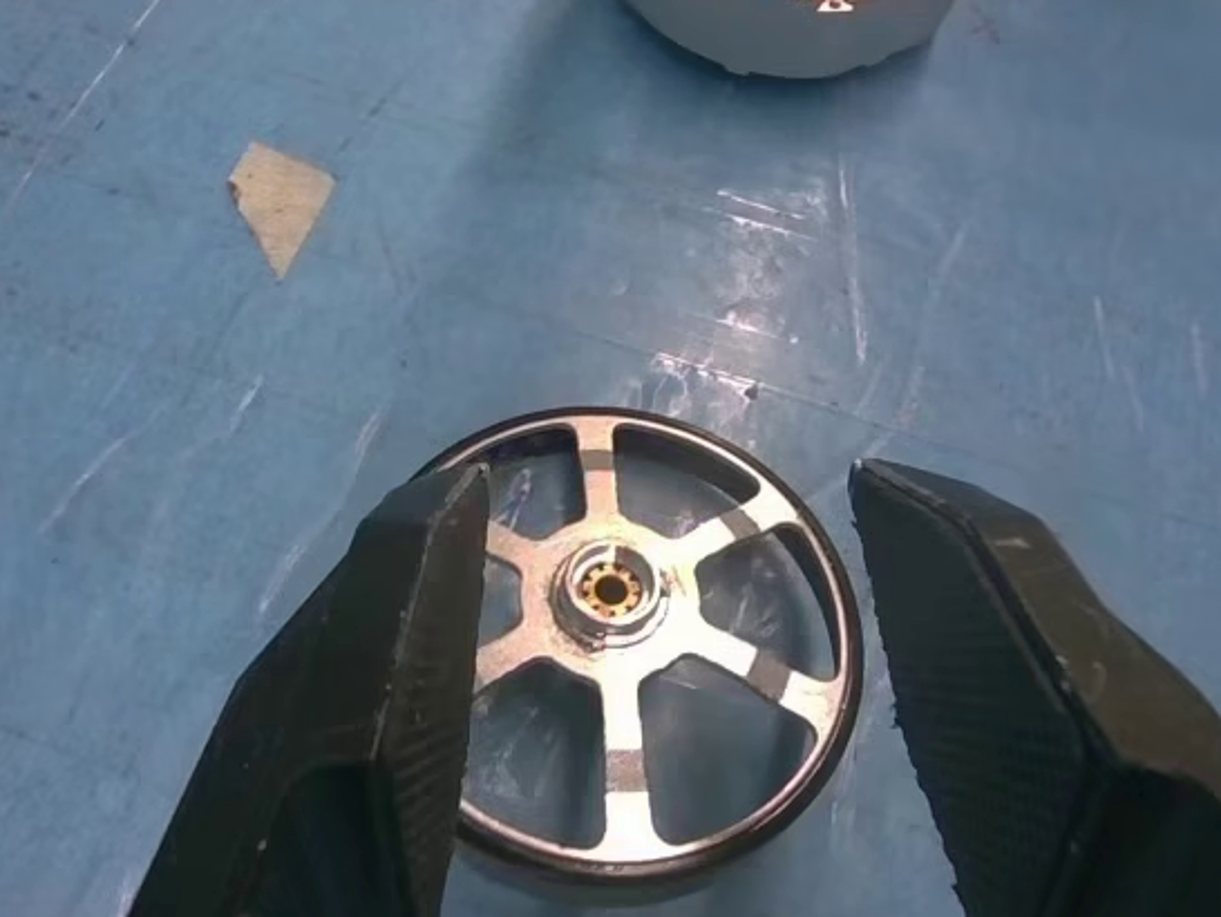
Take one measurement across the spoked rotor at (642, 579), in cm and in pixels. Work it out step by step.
Actual size ≈ 7.9 cm
Edge pixels: (624, 409), (675, 874)
Apparent size = √((675 - 624)² + (874 - 409)²) = 468 px
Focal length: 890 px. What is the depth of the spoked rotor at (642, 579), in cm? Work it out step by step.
Depth = focal length × actual size / apparent size = 890 × 7.9 / 468 = 15.0 cm
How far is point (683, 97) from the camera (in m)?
0.217
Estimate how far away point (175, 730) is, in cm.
15.9
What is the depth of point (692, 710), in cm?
15.6
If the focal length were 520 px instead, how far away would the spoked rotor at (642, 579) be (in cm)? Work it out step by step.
Depth = focal length × actual size / apparent size = 520 × 7.9 / 468 = 8.8 cm
